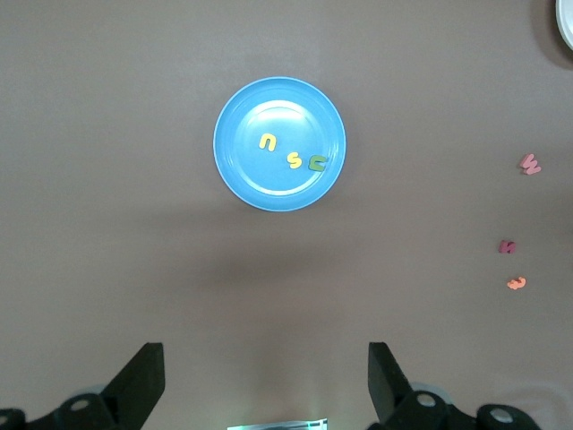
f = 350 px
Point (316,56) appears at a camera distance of 51.3 cm.
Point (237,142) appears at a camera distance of 52.7 cm.
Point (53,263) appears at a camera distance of 55.1 cm.
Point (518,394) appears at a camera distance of 71.0 cm.
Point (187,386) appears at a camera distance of 63.0 cm.
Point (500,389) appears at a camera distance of 70.2 cm.
